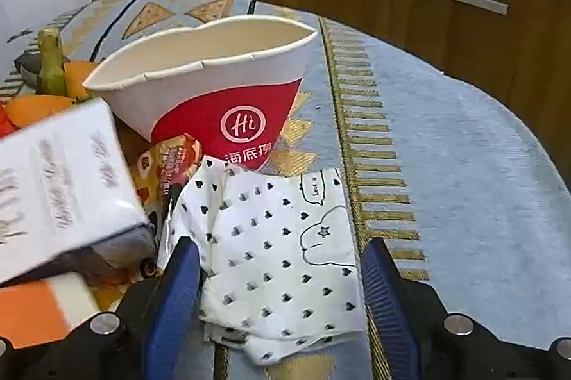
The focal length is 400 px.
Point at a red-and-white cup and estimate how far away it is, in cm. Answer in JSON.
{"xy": [221, 90], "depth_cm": 15.9}
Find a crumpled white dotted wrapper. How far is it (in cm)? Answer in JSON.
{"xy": [279, 244], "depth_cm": 16.6}
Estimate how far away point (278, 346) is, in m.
0.14
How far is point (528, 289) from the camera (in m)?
0.15
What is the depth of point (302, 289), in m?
0.15
